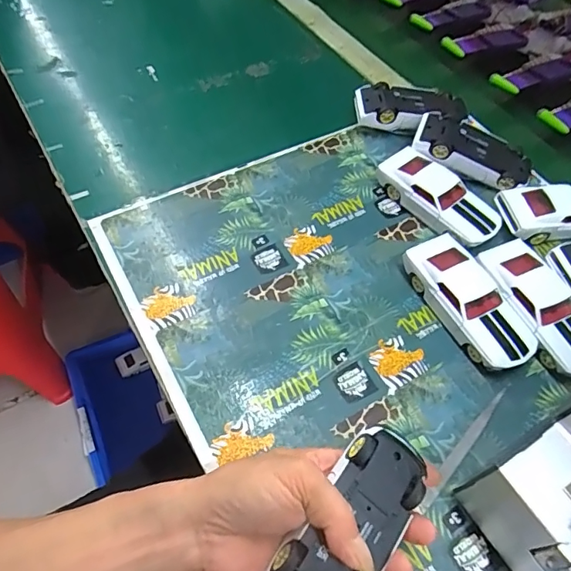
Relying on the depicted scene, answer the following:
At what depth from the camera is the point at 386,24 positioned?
0.721 meters

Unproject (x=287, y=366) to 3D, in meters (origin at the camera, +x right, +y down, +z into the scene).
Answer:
(0.002, 0.066, 0.391)

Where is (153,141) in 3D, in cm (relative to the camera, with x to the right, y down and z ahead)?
(-14.4, -15.7, 52.1)

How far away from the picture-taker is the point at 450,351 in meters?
0.404

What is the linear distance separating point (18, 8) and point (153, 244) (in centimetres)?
46.9

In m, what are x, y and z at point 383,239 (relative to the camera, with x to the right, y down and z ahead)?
(0.097, -0.045, 0.469)

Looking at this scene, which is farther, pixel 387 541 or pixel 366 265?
pixel 366 265

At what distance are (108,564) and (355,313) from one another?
0.258 meters

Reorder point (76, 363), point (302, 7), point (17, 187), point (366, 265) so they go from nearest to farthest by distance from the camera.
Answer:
point (366, 265)
point (302, 7)
point (17, 187)
point (76, 363)

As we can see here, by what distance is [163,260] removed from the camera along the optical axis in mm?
446

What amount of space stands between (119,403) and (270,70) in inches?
33.55

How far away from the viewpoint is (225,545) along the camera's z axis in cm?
26.2

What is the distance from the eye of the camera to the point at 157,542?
26.6 centimetres

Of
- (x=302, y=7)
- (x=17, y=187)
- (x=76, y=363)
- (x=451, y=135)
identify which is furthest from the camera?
(x=76, y=363)

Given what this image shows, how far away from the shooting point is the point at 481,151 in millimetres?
496

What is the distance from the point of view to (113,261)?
441 mm

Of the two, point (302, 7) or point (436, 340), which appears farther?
point (302, 7)

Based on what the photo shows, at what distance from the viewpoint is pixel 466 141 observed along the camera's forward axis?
0.498 meters

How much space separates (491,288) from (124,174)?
0.374 meters

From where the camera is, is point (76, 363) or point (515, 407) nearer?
point (515, 407)

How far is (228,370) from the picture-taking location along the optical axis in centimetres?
38.8

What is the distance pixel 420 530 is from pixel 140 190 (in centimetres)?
39.1

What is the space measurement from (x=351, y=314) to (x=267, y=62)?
37.3 cm
